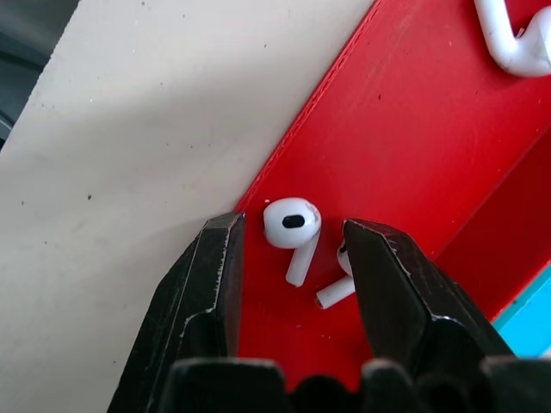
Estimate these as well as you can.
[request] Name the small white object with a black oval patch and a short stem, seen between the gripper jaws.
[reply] A wireless earbud
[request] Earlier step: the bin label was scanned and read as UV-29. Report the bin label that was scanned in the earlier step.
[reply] The scanned bin label was UV-29.
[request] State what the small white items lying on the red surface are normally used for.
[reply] They are normally used for listening to audio wirelessly.
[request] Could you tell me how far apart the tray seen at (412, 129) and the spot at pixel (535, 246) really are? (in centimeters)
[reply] 5.0 cm.
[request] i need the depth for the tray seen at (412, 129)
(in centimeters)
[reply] 10.5 cm.
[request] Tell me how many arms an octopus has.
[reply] An octopus has eight arms.
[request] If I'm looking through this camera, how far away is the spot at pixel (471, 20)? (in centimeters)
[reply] 9.6 cm.
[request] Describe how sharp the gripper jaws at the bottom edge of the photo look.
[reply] Slightly blurry
